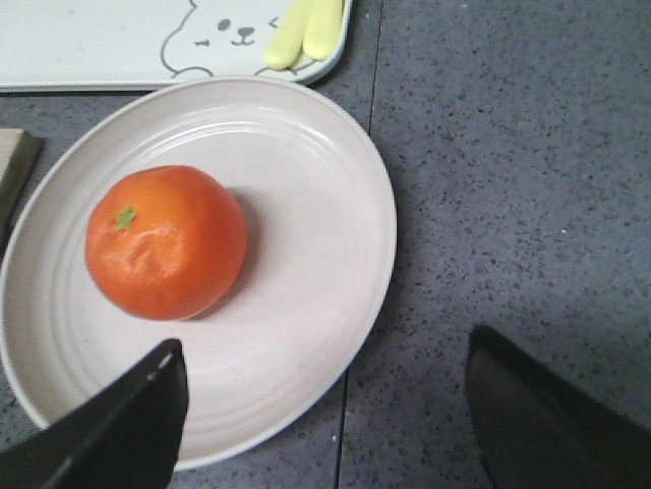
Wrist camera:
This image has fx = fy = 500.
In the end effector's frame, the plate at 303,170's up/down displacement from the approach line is 0.008 metres up.
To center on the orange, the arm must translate left.
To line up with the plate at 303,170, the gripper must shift left.
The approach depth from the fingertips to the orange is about 0.093 metres.
